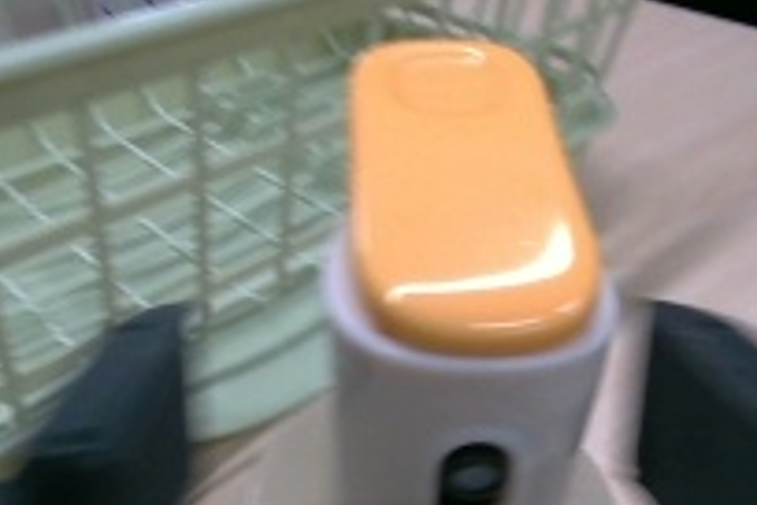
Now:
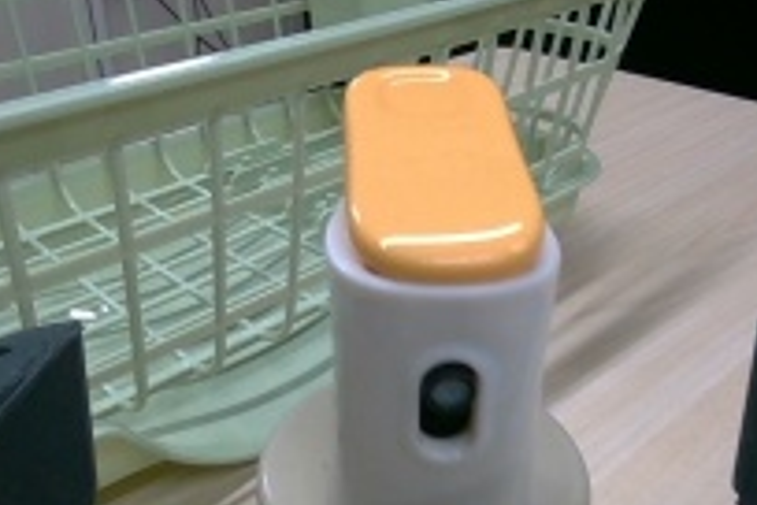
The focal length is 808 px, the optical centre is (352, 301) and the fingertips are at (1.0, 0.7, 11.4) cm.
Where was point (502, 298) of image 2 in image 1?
[543, 372]
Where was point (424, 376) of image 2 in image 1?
[444, 458]
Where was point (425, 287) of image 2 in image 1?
[448, 358]
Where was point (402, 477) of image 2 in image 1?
out of view
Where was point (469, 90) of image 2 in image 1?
[501, 78]
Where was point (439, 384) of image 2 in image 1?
[463, 469]
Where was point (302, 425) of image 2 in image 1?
[298, 450]
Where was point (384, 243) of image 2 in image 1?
[398, 293]
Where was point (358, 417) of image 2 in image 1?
[362, 495]
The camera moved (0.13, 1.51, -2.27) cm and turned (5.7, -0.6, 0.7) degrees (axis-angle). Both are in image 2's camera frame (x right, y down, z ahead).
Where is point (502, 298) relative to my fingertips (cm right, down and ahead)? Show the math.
Match in image 1: (543, 372)
Lens distortion: small
Without the rotation = (543, 372) rotated by (-5.7, 0.6, -0.7) degrees = (556, 452)
Disparity in y = 452 - 298 = 154 px
Pixels from centre = 452 - 301 = 151 px
Depth = (focal length * move down - pixels from centre * move ahead) / disparity = (808 * 1.51 - 151 * (-2.27)) / 154 = (1220.08 - (-342.77)) / 154 = 1562.85 / 154 = 10.1 cm
Right of the camera = (x - centre x) * depth / focal length = (502 - 352) * 10.1 / 808 = 1.9 cm
Down from the camera = (y - centre y) * depth / focal length = (298 - 301) * 10.1 / 808 = 0.0 cm
Offset = (right, down, depth) - fingertips = (1.9, 0.0, 10.1) - (1.0, 0.7, 11.4) = (0.9, -0.7, -1.3) cm
Would closing now pinch that exact spot? maybe
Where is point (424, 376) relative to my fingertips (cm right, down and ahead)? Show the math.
Match in image 1: (444, 458)
Lens distortion: small
Without the rotation = (444, 458) rotated by (-5.7, 0.6, -0.7) degrees = (457, 542)
Disparity in y = 542 - 376 = 166 px
Pixels from centre = 542 - 301 = 241 px
Depth = (focal length * move down - pixels from centre * move ahead) / disparity = (808 * 1.51 - 241 * (-2.27)) / 166 = (1220.08 - (-547.07)) / 166 = 1767.15 / 166 = 10.6 cm
Right of the camera = (x - centre x) * depth / focal length = (424 - 352) * 10.6 / 808 = 0.9 cm
Down from the camera = (y - centre y) * depth / focal length = (376 - 301) * 10.6 / 808 = 1.0 cm
Offset = (right, down, depth) - fingertips = (0.9, 1.0, 10.6) - (1.0, 0.7, 11.4) = (-0.1, 0.3, -0.8) cm
Would closing now pinch that exact spot? yes
